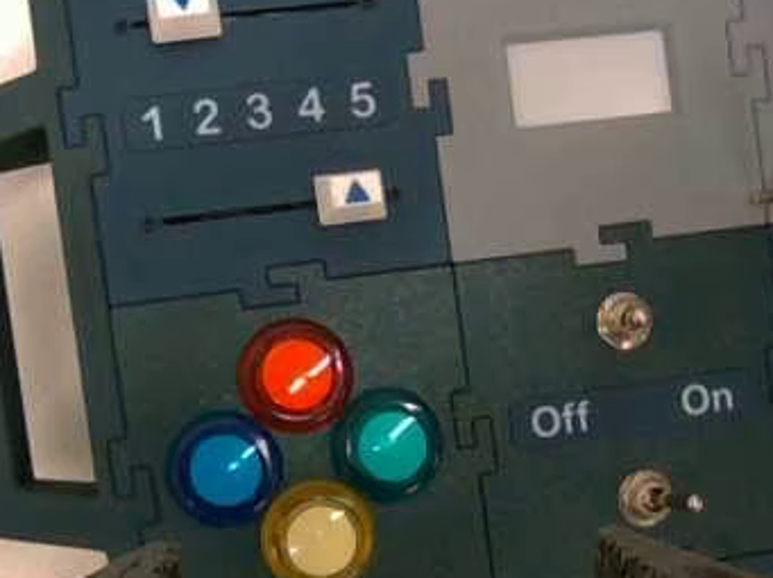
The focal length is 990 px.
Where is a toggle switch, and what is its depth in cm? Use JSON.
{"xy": [649, 502], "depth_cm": 29.4}
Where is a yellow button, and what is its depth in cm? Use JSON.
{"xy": [320, 538], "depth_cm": 26.7}
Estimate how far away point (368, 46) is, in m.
0.278
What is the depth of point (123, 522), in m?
0.278
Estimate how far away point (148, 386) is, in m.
0.275
